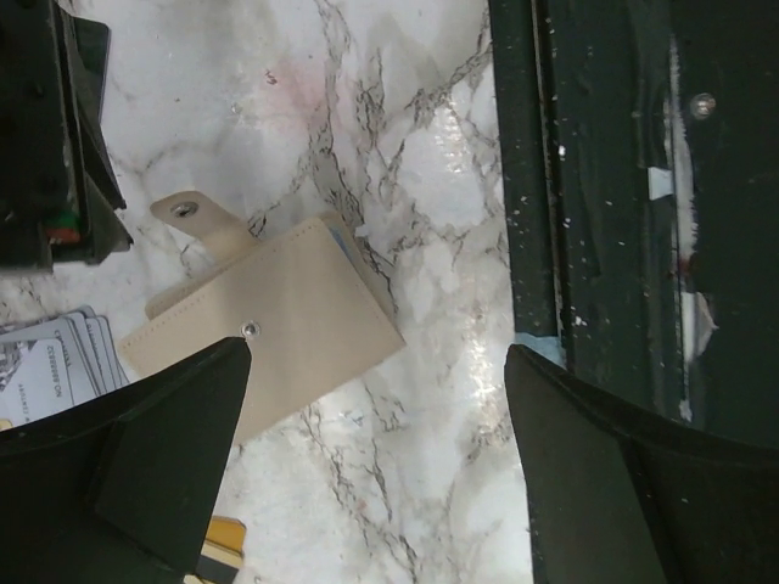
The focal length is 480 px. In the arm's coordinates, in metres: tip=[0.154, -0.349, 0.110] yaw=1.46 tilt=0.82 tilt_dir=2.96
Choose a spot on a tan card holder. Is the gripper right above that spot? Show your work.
Tan card holder: pixel (298, 291)
Spot straight below the gripper: (367, 326)
Error right in the picture ≈ -0.031 m
Error up in the picture ≈ 0.018 m
Picture right, in the arm's axes = (cos(yaw), sin(yaw)) = (cos(1.46), sin(1.46)) = (0.111, 0.994)
Picture up, in the arm's axes = (-sin(yaw), cos(yaw)) = (-0.994, 0.111)
Move = error right × picture right + error up × picture up = -0.031 × (0.111, 0.994) + 0.018 × (-0.994, 0.111) = (-0.021, -0.029) m
Goal = tip + move = (0.154, -0.349) + (-0.021, -0.029) = (0.133, -0.378) m
Distance to move = √((-0.021)² + (-0.029)²) = 0.036 m
Lined up (within 0.02 m)? 0.036 ≥ 0.02, so no
